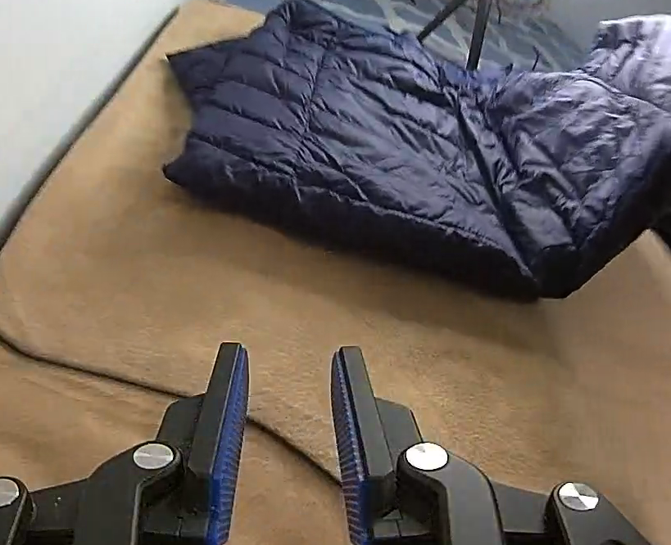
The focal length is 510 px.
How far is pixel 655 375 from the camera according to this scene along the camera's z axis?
378 mm

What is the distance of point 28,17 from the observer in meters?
0.21

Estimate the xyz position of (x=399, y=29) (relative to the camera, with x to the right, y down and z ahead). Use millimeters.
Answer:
(114, -403, 767)

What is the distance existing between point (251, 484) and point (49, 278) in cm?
15.3

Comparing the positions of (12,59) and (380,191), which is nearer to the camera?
(12,59)

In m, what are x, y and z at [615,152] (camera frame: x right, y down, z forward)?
(0.240, -0.096, 0.369)

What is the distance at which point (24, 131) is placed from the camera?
0.851ft

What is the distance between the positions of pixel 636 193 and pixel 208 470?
37.9 cm

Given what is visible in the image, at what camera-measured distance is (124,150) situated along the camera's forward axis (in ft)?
1.06

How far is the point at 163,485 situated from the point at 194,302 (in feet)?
0.70

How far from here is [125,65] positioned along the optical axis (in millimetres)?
419

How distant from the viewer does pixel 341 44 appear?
53.0 centimetres

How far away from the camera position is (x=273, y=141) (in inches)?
13.84

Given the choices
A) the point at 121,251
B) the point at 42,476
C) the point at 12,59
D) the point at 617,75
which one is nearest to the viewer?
the point at 42,476

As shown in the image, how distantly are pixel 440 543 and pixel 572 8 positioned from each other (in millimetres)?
1856

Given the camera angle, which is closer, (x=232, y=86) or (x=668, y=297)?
(x=232, y=86)

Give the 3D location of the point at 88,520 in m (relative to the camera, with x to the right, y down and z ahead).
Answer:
(-0.034, 0.037, 0.059)

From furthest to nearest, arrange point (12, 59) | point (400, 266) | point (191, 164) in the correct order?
point (400, 266) → point (191, 164) → point (12, 59)

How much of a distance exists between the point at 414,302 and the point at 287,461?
14.9 centimetres

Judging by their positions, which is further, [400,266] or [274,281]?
[400,266]

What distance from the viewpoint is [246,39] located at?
0.47 meters

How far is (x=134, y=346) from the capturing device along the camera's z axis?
0.24 metres

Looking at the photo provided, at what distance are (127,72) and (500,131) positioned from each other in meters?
0.39
